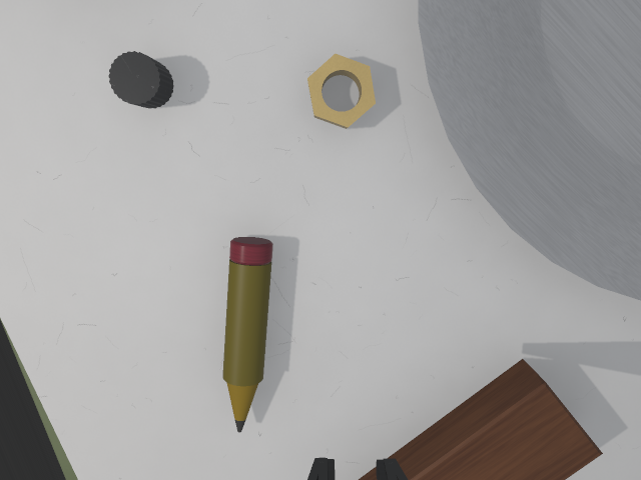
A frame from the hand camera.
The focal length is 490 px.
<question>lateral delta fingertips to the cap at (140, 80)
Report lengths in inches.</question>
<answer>3.2 in left</answer>
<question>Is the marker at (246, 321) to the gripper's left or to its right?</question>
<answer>left</answer>
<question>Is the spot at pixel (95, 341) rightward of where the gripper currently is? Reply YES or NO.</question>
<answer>NO</answer>
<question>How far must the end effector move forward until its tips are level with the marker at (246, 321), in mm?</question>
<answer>78 mm</answer>
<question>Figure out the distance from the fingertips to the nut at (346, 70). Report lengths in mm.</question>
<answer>145 mm</answer>
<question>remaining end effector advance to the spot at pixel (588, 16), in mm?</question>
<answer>96 mm</answer>
